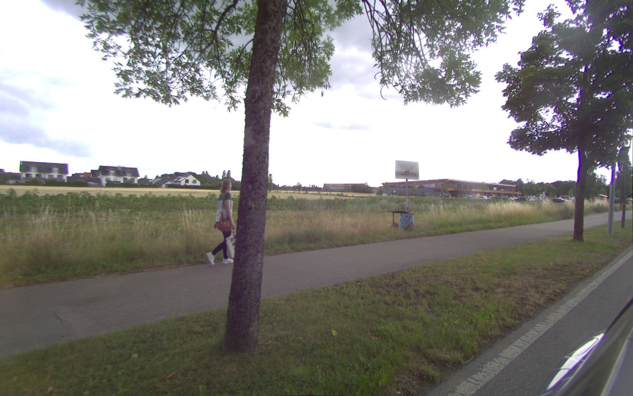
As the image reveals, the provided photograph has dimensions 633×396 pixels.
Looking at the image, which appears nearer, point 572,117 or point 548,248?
point 548,248

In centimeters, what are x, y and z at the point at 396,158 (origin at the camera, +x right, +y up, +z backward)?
(327, 133, -1265)

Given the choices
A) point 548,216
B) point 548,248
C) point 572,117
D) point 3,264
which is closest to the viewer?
point 3,264

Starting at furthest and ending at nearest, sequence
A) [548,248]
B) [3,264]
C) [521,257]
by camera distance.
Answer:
[548,248] → [521,257] → [3,264]

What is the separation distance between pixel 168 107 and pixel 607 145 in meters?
11.7

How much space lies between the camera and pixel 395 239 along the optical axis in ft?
35.5

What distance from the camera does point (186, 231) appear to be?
36.7 ft

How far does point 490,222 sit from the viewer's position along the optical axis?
15.4 meters

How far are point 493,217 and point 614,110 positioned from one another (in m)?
8.67

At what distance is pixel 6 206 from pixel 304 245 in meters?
19.0

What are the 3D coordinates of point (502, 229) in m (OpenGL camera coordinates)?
(8.28, -1.48, -14.22)

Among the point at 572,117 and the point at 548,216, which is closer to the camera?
the point at 572,117

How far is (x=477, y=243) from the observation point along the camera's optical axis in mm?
9987

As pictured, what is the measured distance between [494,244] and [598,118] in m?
4.26

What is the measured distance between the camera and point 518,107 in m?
10.3

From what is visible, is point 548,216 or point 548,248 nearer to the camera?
point 548,248

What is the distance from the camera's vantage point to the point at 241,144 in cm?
278

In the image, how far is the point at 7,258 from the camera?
5710mm

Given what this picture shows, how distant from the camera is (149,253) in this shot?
22.8 ft

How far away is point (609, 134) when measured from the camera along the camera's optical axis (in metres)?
9.38

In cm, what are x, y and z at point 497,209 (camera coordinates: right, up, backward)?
(1030, -83, -1817)

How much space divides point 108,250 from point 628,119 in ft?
44.5

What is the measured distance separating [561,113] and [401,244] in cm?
768
